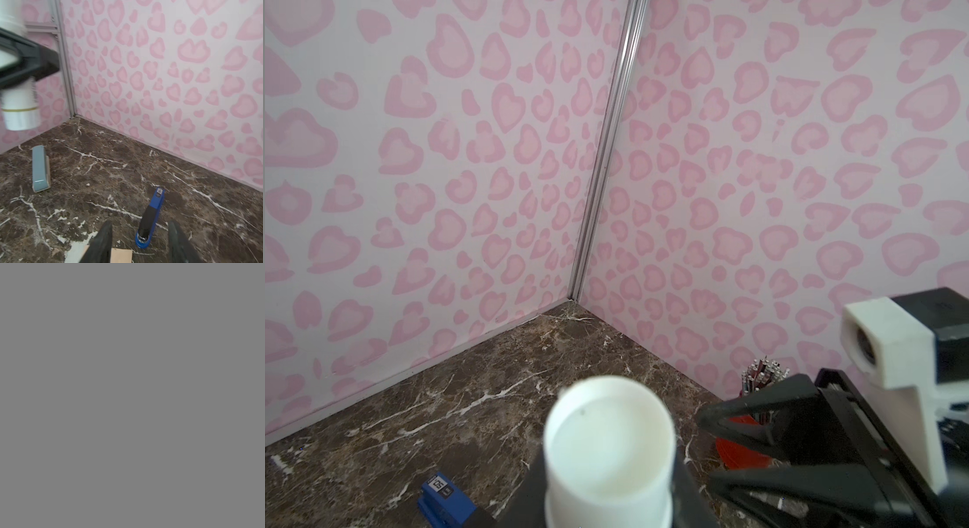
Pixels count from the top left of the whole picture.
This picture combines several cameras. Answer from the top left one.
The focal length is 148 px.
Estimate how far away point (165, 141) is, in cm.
66.1
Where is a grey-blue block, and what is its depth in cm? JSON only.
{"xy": [41, 168], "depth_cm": 44.8}
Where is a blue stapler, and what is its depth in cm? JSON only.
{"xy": [150, 218], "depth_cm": 34.8}
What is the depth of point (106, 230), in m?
0.085
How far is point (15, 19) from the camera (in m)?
0.102
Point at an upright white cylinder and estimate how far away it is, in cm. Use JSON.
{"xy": [19, 109], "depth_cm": 11.1}
